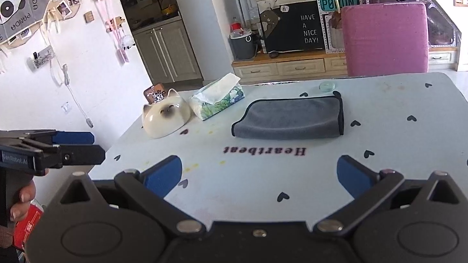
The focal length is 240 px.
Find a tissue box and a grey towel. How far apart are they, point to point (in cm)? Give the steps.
Tissue box: pixel (224, 91), depth ≈ 78.7 cm
Grey towel: pixel (316, 118), depth ≈ 63.2 cm
Offset across the image ≈ 27.8 cm
Depth offset = 78.7 - 63.2 = 15.5 cm
Straight-line distance = √(offset across the image² + depth offset²) = √(27.8² + 15.5²) = 31.8 cm
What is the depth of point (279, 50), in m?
2.432
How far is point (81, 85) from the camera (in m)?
1.036
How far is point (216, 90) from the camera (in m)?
0.806
